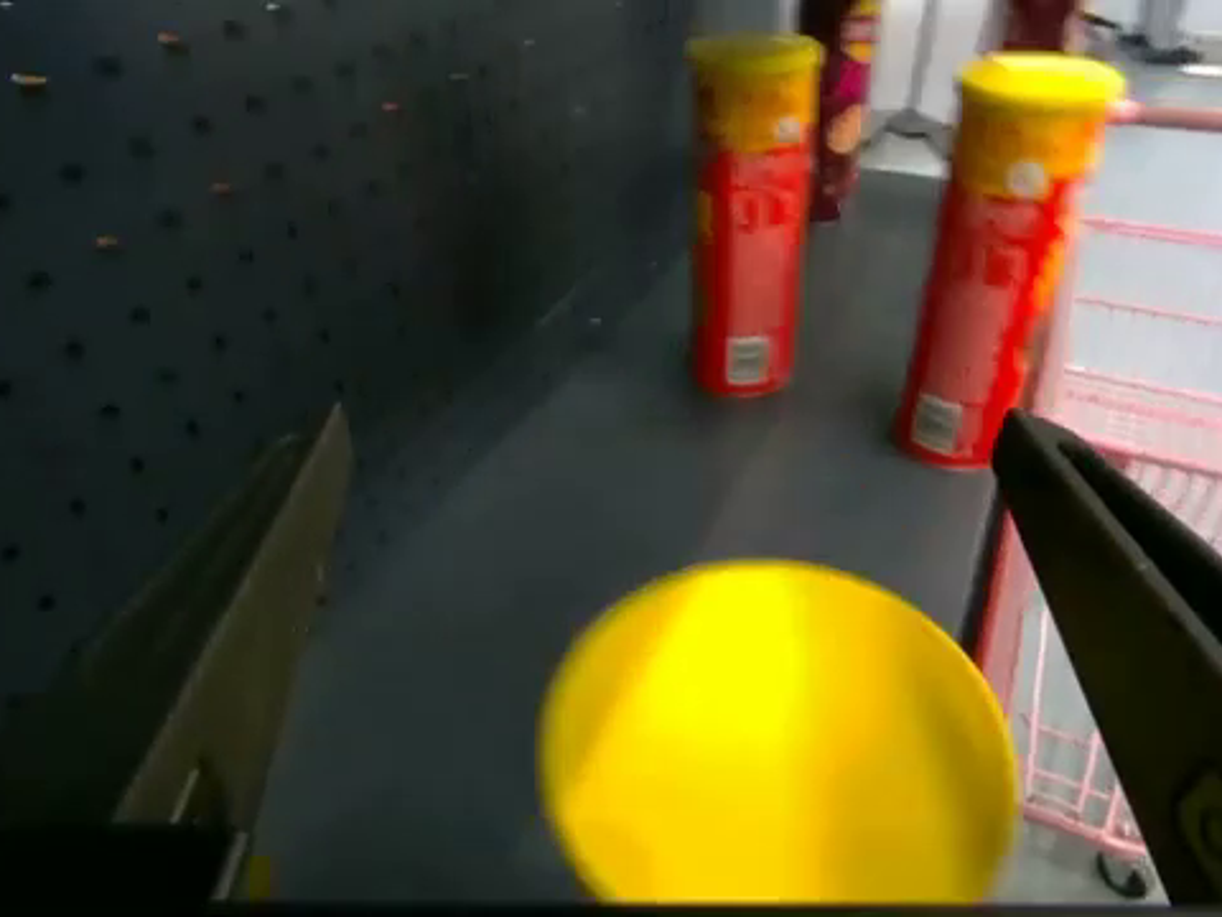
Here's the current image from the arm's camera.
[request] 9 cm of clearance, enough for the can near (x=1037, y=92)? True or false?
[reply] true
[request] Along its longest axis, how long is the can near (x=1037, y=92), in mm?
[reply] 218 mm, roughly.
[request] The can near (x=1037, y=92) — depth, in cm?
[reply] Close to 36.8 cm.
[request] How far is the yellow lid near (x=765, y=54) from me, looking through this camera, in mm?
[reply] It's 436 mm away.
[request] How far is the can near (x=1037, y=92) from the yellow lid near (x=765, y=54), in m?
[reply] They're about 0.138 m apart.
